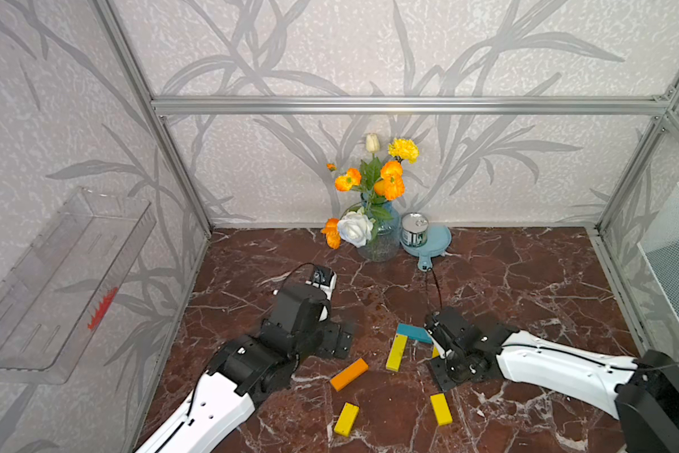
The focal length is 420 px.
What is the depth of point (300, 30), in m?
0.859
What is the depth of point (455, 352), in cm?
68.9
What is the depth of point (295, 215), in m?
1.249
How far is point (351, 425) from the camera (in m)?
0.861
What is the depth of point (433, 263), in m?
1.117
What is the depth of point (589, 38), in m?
0.875
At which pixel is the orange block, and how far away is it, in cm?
(357, 369), 94.0 cm
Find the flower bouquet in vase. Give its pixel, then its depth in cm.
(372, 224), 84.8 cm
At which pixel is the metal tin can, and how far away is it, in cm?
(415, 225), 116.3 cm
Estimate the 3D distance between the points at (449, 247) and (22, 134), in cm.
92.6
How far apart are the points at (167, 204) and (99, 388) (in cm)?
47.0
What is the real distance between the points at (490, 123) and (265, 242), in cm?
69.2
